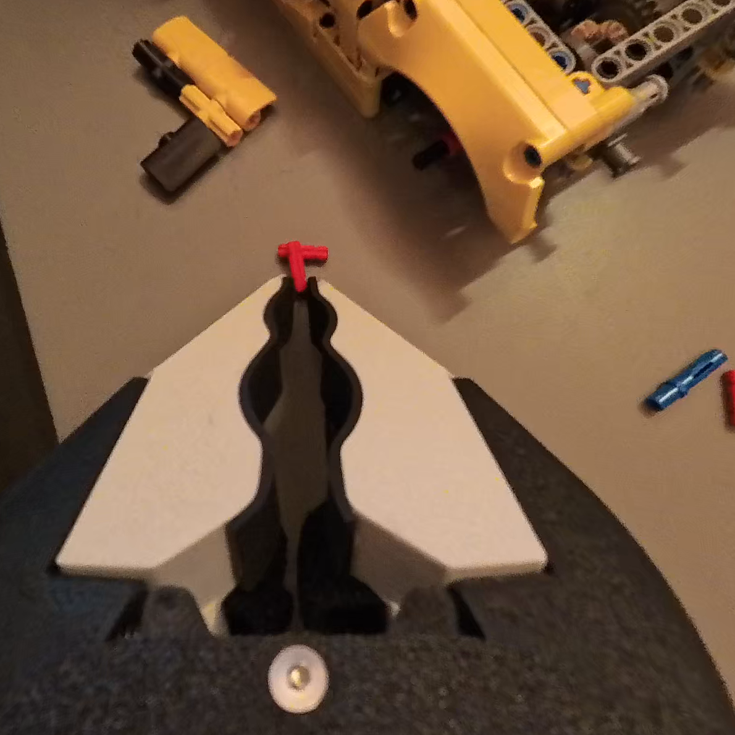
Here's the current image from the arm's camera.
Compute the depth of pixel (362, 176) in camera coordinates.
Around 0.16 m
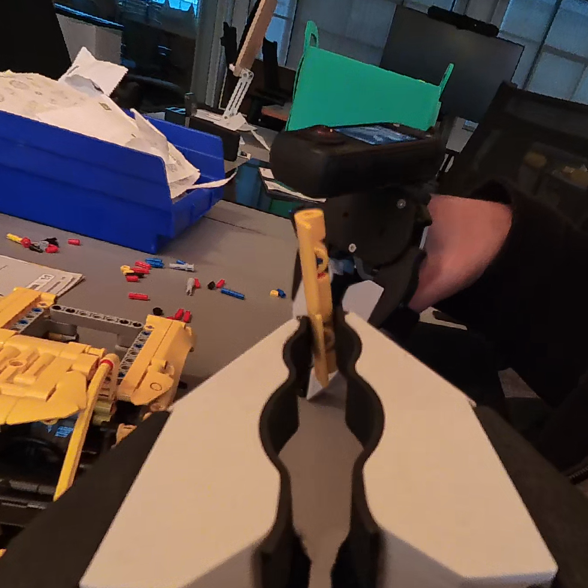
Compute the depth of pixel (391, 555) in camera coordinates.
Around 0.06 m
